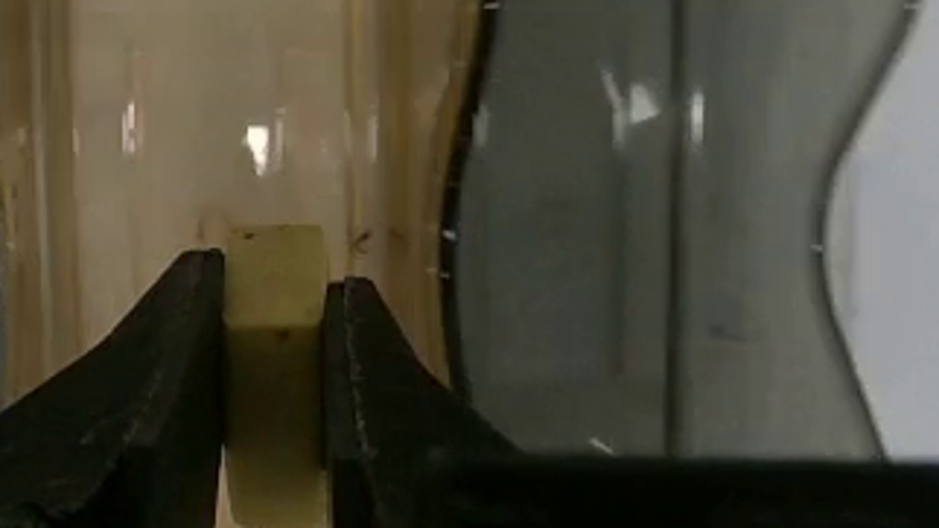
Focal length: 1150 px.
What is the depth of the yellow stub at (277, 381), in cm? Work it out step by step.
Real size ≈ 3.6 cm
Edge pixels: (277, 226), (277, 526)
Apparent size = 526 - 226 = 300 px
Depth = focal length * real size / apparent size = 1150 * 3.6 / 300 = 13.8 cm
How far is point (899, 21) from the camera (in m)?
0.197
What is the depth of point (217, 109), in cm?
24.1
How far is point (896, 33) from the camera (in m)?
0.198
